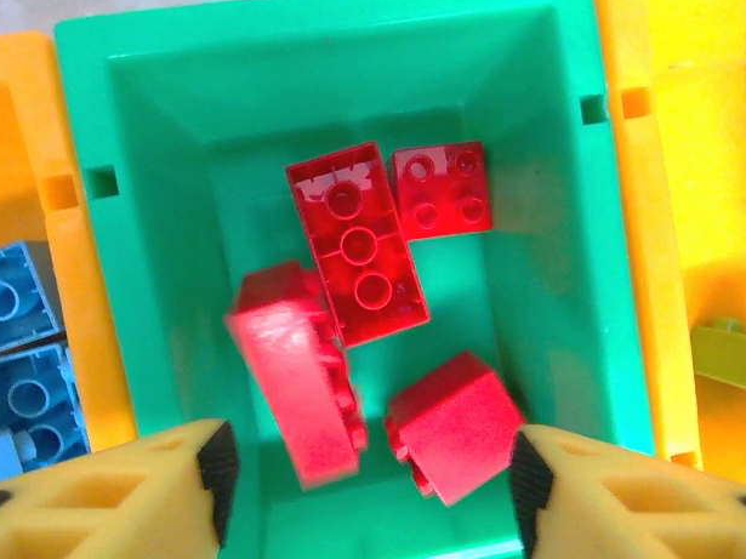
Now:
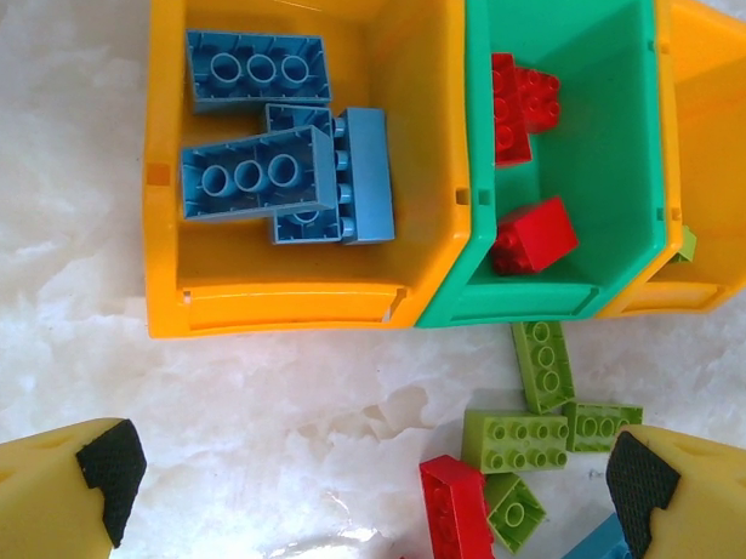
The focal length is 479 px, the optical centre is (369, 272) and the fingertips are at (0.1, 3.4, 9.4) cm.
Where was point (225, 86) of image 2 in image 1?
out of view
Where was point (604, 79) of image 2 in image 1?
[531, 169]
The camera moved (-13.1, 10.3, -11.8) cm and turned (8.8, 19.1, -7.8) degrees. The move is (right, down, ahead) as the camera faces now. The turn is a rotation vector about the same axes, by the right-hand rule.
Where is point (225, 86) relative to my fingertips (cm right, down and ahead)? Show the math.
Match in image 1: out of view, so can't triangulate
Depth ≈ 21.0 cm
Right of the camera = (x − centre x) × depth / focal length = (225 − 369) × 21.0 / 479 = -6.3 cm
Down from the camera = (y − centre y) × depth / focal length = (86 − 272) × 21.0 / 479 = -8.2 cm
Offset = (right, down, depth) − fingertips = (-6.3, -8.2, 21.0) − (0.1, 3.4, 9.4) = (-6.4, -11.6, 11.6) cm
Would closing now pinch that exact spot? no
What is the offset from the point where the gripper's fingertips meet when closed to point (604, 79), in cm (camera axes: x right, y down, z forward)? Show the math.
Match in image 1: (531, 169)
Lens distortion: small
Corrected for the turn = (531, 169) rotated by (-8.8, -19.1, 7.8) degrees = (371, 259)
Shift in x = 371 − 604 = -233 px
Pixels from centre = 371 − 369 = 2 px
Depth = (focal length × move right − pixels from centre × move ahead) / shift = (479 × (-13.1) − 2 × (-11.8)) / (-233) = (-6274.9 − (-23.6)) / (-233) = -6251.3 / (-233) = 26.8 cm
Right of the camera ≈ 13.3 cm
Down from the camera ≈ -10.9 cm
Offset = (right, down, depth) − fingertips = (13.3, -10.9, 26.8) − (0.1, 3.4, 9.4) = (13.2, -14.3, 17.4) cm
Would closing now pinch that exact spot? no
